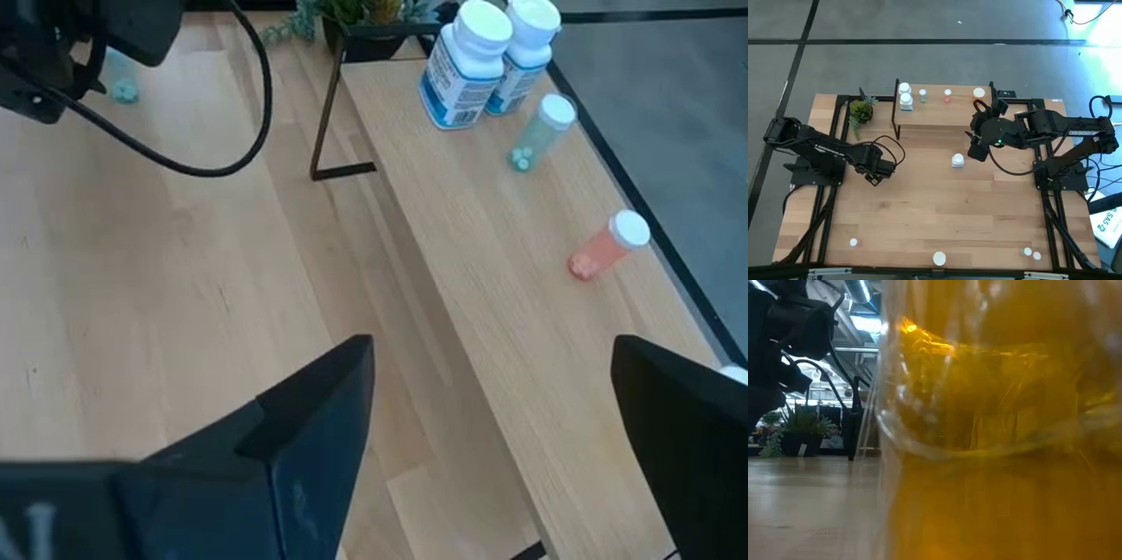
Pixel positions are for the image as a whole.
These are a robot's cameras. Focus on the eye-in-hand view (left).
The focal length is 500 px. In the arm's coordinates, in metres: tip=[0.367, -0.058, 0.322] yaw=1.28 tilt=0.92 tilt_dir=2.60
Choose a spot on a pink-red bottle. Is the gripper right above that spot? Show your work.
Pink-red bottle: pixel (608, 247)
Spot straight below the gripper: (318, 500)
Offset right in the picture ≈ 0.154 m
Offset up in the picture ≈ 0.145 m
Picture right, in the arm's axes = (cos(yaw), sin(yaw)) = (cos(1.28), sin(1.28)) = (0.287, 0.958)
Picture up, in the arm's axes = (-sin(yaw), cos(yaw)) = (-0.958, 0.287)
Move = offset right × picture right + offset up × picture up = 0.154 × (0.287, 0.958) + 0.145 × (-0.958, 0.287) = (-0.095, 0.189) m
New position = tip + move = (0.367, -0.058) + (-0.095, 0.189) = (0.272, 0.131) m
Distance to move = √((-0.095)² + 0.189²) = 0.212 m
Lined up (within 0.02 m)? 0.212 ≥ 0.02, so no
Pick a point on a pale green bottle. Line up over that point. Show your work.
Pale green bottle: pixel (541, 133)
Spot straight below the gripper: (318, 500)
Offset right in the picture ≈ 0.110 m
Offset up in the picture ≈ 0.230 m
Picture right, in the arm's axes = (cos(yaw), sin(yaw)) = (cos(1.28), sin(1.28)) = (0.287, 0.958)
Picture up, in the arm's axes = (-sin(yaw), cos(yaw)) = (-0.958, 0.287)
Move = offset right × picture right + offset up × picture up = 0.110 × (0.287, 0.958) + 0.230 × (-0.958, 0.287) = (-0.189, 0.171) m
New position = tip + move = (0.367, -0.058) + (-0.189, 0.171) = (0.178, 0.113) m
Distance to move = √((-0.189)² + 0.171²) = 0.255 m
Lined up before the move (within 0.02 m)? 0.255 ≥ 0.02, so no
